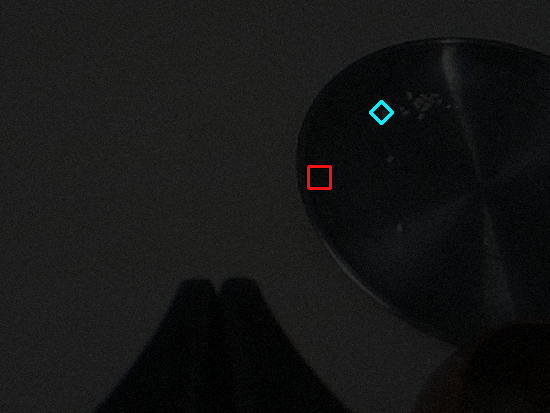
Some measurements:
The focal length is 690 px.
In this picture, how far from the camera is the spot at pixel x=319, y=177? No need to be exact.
approximately 375 millimetres
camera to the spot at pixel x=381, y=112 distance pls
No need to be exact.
approximately 408 millimetres
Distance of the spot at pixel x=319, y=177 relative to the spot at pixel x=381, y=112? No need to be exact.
approximately 64 millimetres
